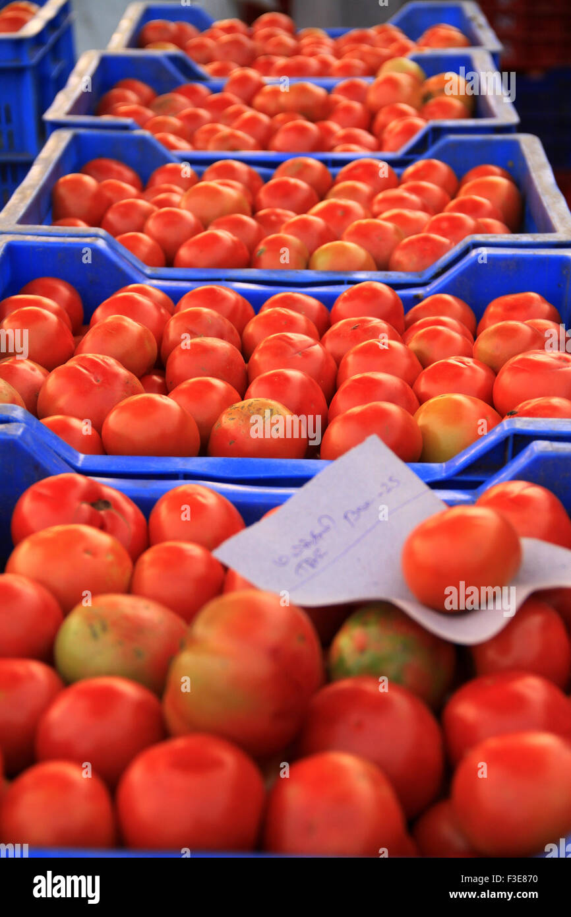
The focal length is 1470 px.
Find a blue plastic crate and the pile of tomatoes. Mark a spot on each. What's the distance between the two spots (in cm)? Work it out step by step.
Blue plastic crate: pixel (183, 70), depth ≈ 176.8 cm
Pile of tomatoes: pixel (291, 212), depth ≈ 138.2 cm
Offset in the image plane ≈ 26.8 cm
Depth offset = 176.8 - 138.2 = 38.6 cm
Distance = √(offset in the image plane² + depth offset²) = √(26.8² + 38.6²) = 47.0 cm
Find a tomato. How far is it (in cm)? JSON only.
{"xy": [246, 670], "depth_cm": 79.1}
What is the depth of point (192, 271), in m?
1.257
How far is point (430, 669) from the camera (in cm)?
83.9
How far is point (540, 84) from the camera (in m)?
2.136
